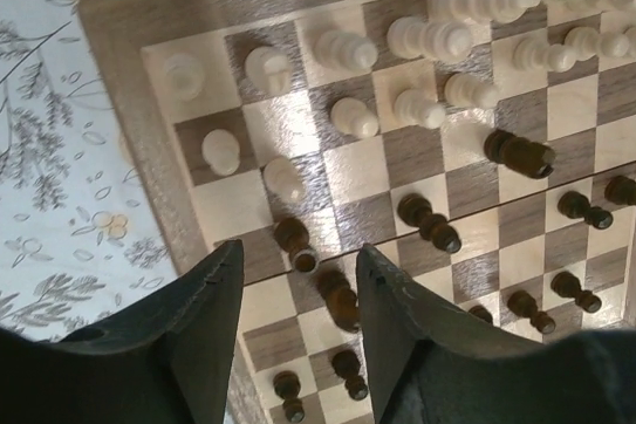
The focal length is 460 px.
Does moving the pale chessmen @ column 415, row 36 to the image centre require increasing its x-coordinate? No
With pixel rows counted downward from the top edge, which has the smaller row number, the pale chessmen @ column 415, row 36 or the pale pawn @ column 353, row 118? The pale chessmen
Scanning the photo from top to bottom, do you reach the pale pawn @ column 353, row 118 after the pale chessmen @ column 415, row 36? Yes
